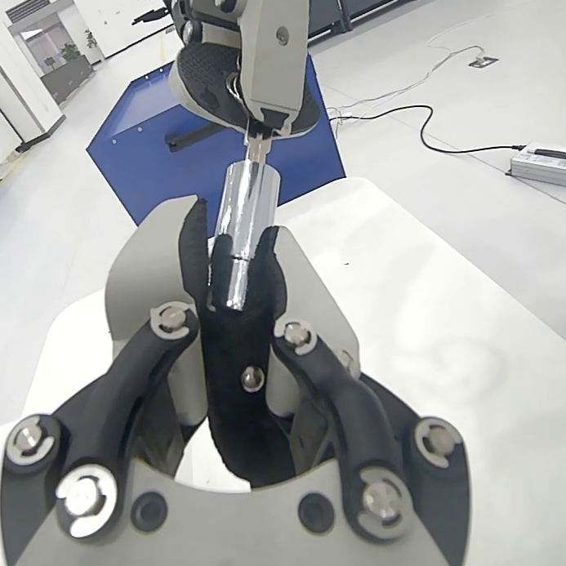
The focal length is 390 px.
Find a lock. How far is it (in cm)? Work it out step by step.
Pixel: (242, 245)
Edges: (218, 217), (267, 227)
Size in the image = sqrt((267 - 218)^2 + (227 - 217)^2) = 50 px
Real size: about 1.6 cm
Depth = focal length * real size / size in the image = 390 * 1.6 / 50 = 12.5 cm
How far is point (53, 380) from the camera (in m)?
0.549
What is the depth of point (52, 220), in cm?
296.6
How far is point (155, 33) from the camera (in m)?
7.001
